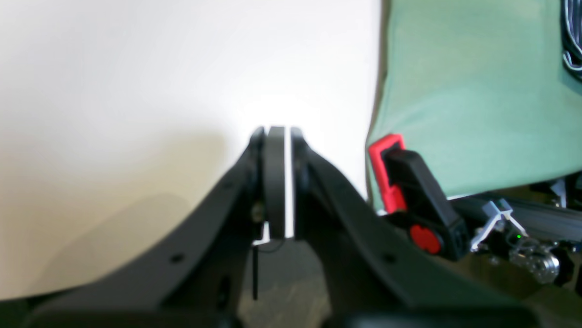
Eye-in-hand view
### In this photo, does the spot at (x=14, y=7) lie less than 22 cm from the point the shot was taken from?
yes

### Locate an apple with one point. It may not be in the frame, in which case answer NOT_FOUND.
NOT_FOUND

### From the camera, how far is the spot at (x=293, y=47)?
~19.4 cm

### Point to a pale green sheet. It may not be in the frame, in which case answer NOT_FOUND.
(x=470, y=89)

